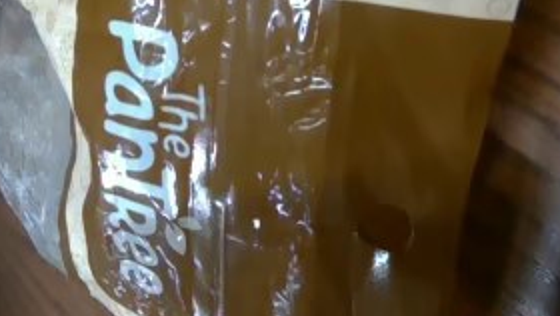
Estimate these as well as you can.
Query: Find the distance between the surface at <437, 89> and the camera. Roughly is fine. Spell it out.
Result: nine centimetres
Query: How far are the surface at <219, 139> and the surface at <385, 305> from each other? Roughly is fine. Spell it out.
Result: four centimetres
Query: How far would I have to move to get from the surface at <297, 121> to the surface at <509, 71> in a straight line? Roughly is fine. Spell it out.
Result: three centimetres
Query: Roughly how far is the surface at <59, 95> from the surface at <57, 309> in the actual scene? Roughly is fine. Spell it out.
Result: sixteen centimetres
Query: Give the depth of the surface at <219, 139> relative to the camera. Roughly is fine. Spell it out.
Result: eleven centimetres
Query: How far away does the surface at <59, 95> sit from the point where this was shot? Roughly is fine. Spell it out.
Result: fourteen centimetres
